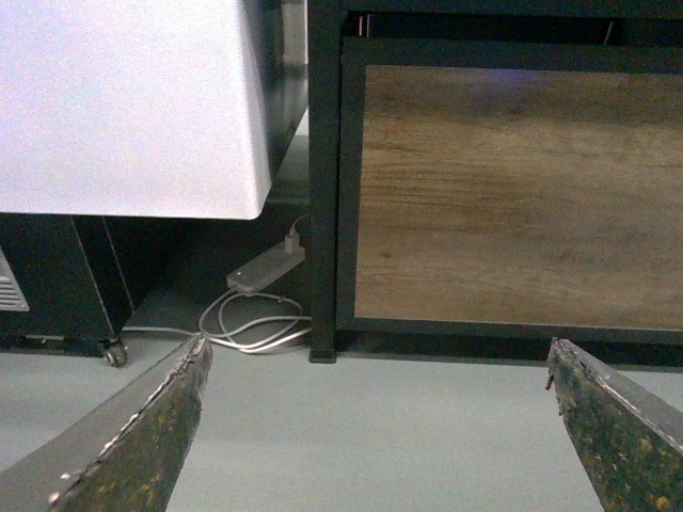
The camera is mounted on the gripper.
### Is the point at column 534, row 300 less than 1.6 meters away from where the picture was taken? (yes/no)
yes

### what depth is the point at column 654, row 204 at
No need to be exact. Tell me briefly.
Around 0.61 meters.

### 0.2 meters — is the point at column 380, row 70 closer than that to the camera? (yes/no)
no

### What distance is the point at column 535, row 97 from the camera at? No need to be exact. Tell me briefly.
I'd say 0.53 meters.

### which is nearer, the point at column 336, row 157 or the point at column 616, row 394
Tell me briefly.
That's the point at column 616, row 394.

